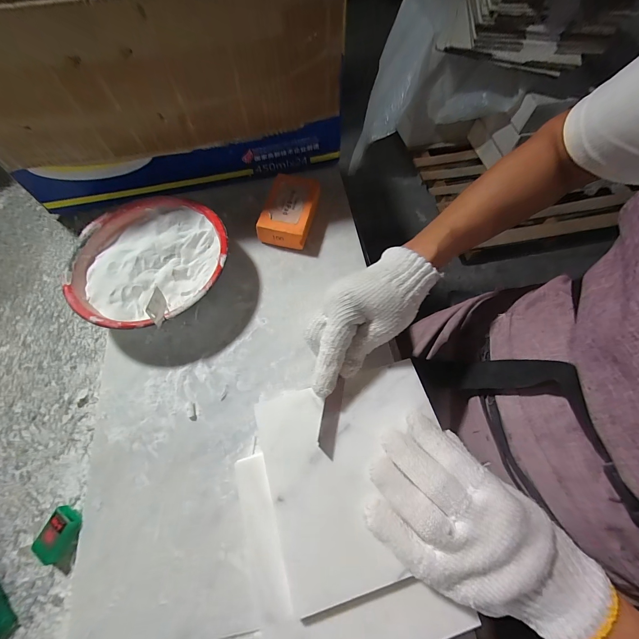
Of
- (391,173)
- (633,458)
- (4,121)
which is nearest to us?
(633,458)

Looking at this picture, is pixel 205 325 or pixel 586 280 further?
pixel 205 325

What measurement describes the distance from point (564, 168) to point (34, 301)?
23.48 inches

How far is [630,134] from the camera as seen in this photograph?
21.6 cm

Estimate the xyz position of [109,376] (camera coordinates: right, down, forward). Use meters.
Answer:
(-0.220, 0.060, 0.313)

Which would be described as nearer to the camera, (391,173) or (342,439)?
(342,439)

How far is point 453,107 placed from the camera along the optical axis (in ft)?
3.829

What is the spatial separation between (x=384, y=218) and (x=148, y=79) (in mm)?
1490

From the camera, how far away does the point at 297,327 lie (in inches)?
13.13

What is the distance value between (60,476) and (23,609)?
0.095 metres

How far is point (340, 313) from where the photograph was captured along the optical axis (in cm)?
25.0

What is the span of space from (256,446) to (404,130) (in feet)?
4.538

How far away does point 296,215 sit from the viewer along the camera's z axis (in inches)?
14.33

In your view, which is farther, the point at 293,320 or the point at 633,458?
the point at 293,320

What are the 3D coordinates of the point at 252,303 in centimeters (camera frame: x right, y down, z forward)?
(-7.8, -1.8, 34.7)

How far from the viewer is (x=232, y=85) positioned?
31.6 cm

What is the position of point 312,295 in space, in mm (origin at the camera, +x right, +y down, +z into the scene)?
(-9, -28, 351)

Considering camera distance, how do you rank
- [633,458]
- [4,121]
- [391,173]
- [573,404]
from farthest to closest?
[391,173] > [4,121] > [573,404] > [633,458]

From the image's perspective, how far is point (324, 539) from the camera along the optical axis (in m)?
0.228

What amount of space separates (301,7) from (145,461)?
0.448 meters

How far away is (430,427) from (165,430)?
24.5 cm

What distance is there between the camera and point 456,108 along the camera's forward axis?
45.67 inches

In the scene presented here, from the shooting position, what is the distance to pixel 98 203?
410 mm
